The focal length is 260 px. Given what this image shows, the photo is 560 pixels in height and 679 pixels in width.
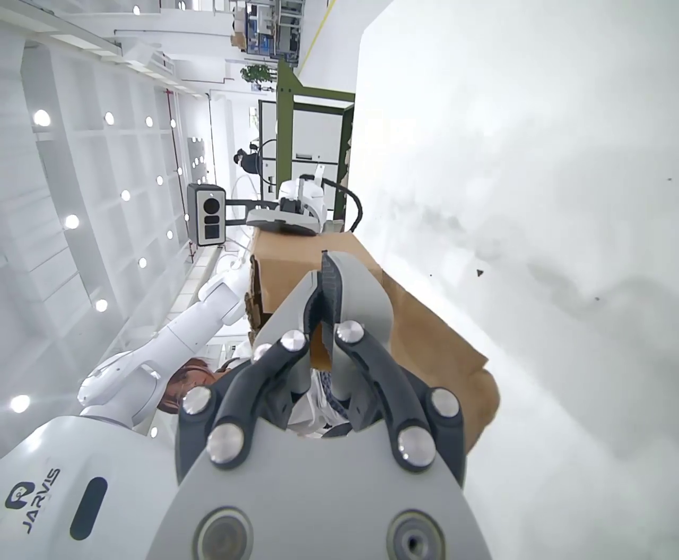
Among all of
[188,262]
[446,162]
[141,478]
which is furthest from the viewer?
[188,262]

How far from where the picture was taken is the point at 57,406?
11.271ft

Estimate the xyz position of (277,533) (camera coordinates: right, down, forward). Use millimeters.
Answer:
(-9, 47, 42)

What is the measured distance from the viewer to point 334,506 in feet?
0.154

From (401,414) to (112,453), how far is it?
1.542 feet

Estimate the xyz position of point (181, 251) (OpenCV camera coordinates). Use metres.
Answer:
(-4.032, -0.567, 6.856)

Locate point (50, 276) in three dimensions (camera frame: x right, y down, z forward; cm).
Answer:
(-426.8, 6.0, 361.5)

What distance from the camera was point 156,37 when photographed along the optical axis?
4.208 meters

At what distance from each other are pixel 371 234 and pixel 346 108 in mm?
735

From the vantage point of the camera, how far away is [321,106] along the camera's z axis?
3.200 feet

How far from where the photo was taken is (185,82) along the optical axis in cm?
589.9

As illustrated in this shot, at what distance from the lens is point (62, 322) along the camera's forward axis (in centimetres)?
374.1

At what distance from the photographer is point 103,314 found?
4.469m

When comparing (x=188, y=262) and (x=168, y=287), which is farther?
(x=188, y=262)

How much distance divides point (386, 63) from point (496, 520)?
25.00 inches

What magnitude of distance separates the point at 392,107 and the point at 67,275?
5592 millimetres

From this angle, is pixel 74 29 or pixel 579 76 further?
pixel 74 29

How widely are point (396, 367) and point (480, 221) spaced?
227 millimetres

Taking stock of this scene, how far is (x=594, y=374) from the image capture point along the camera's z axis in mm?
149

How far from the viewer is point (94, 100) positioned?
4207 mm

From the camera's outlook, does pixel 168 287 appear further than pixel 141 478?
Yes

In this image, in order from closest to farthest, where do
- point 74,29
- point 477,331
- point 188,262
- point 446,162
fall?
point 477,331, point 446,162, point 74,29, point 188,262

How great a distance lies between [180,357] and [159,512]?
264mm
